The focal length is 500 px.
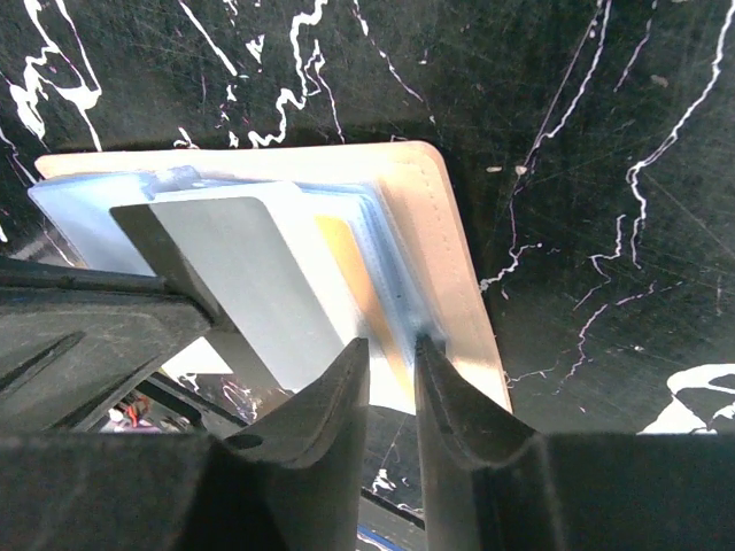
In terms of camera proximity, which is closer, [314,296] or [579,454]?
[579,454]

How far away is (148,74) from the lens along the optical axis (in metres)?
0.129

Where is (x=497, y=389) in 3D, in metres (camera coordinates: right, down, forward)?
(0.040, 0.035, 0.148)

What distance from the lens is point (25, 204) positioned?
0.227 m

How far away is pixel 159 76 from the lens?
0.418ft

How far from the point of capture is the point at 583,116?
0.083m

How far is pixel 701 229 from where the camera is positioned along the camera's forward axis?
0.086 meters

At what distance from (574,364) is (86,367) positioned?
139mm

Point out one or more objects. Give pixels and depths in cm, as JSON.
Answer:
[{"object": "raised card", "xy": [253, 270], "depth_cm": 14.1}]

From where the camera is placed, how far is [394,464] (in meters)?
0.236

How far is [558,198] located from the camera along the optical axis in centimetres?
9.6

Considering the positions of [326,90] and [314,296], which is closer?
[326,90]

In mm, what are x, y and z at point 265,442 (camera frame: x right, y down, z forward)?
(-14, 24, 72)

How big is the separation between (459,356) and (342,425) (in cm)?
6.7

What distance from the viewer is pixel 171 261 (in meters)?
0.154

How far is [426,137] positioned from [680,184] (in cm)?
4.8

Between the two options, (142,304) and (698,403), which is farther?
(142,304)
